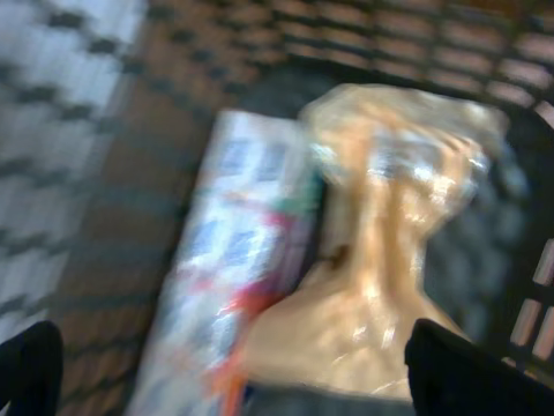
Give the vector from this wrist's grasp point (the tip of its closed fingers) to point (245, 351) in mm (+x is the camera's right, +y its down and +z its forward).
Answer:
(-13, 62, 154)

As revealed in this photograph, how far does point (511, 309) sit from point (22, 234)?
29.1 cm

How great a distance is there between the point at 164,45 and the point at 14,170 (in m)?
0.111

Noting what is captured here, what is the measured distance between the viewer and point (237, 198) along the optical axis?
0.769ft

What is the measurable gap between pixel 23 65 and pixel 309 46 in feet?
0.572

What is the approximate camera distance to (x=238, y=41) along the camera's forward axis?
25.8cm

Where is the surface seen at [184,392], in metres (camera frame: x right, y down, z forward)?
(-0.061, 0.121, 0.240)

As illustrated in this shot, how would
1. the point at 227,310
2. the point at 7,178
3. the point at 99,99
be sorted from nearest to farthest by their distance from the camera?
the point at 7,178, the point at 99,99, the point at 227,310

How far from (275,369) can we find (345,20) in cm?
21.8

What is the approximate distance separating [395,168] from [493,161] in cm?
7.3

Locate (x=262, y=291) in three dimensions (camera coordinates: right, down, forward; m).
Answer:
(-0.010, 0.055, 0.244)

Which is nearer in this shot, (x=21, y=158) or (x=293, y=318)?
(x=21, y=158)

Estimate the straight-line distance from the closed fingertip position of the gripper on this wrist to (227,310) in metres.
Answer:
0.143

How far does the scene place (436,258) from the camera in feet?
0.887

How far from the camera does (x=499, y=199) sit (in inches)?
10.36

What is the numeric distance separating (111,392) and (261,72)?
26.8 centimetres

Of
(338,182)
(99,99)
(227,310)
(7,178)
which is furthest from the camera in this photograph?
(338,182)

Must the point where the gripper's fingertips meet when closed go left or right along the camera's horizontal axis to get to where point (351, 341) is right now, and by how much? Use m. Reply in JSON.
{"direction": "right", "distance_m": 0.054}

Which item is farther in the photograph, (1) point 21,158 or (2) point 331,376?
(2) point 331,376

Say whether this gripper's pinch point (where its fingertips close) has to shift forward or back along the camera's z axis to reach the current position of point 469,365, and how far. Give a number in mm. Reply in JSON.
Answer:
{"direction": "back", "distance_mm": 19}

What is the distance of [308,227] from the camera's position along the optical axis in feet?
0.898

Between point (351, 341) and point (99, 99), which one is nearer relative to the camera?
point (99, 99)

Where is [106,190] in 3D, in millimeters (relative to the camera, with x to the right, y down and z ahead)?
(-103, -11, 220)

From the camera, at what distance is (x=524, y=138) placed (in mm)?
259

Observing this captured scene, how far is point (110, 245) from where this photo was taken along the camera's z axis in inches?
9.28

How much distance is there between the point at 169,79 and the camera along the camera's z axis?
233 millimetres

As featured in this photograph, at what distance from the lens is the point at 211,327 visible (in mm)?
236
